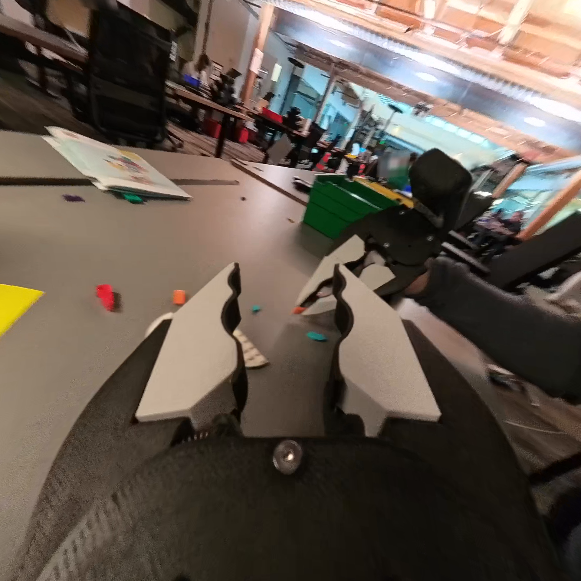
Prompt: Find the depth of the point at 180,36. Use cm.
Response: Somewhere near 482.5 centimeters.

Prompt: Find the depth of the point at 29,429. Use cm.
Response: Somewhere near 12.0 centimeters.

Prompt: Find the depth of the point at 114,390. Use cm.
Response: Somewhere near 6.6 centimeters.

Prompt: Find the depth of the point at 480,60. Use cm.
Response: Somewhere near 413.2 centimeters.

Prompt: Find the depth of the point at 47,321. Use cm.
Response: Somewhere near 16.5 centimeters.

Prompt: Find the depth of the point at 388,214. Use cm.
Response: Somewhere near 26.6 centimeters.

